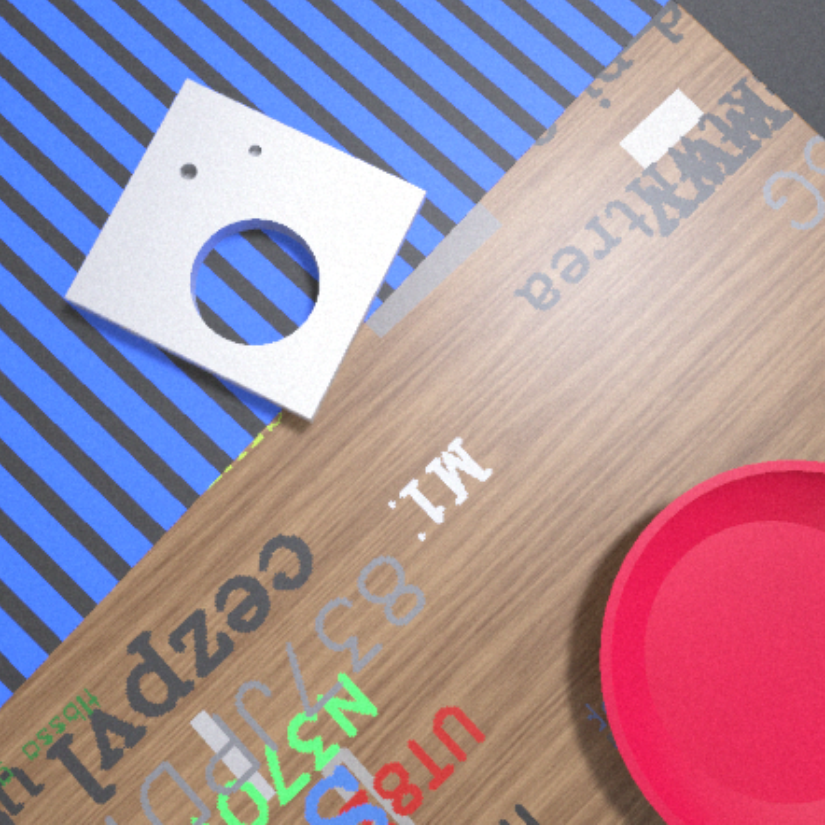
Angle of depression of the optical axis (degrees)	82
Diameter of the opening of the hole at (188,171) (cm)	0.6
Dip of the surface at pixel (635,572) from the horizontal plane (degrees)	49
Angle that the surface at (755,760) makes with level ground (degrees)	0
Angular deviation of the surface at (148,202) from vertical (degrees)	90
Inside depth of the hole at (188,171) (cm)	0.7
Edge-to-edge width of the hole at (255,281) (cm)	4.3
